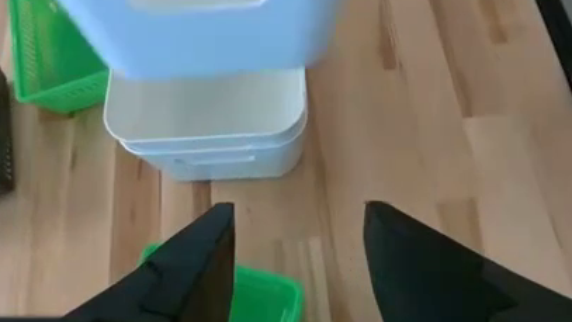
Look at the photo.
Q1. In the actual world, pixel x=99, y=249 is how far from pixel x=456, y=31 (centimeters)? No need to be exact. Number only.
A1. 37

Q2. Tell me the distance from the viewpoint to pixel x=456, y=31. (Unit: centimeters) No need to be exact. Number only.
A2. 42

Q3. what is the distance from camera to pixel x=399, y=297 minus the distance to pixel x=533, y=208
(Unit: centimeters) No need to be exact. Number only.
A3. -27

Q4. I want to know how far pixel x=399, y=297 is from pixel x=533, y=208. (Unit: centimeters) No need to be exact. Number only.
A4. 32

